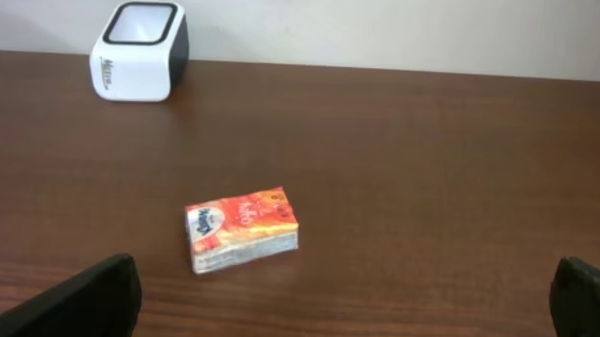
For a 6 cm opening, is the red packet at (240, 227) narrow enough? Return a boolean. true
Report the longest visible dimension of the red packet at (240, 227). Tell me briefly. That's around 7.2 cm.
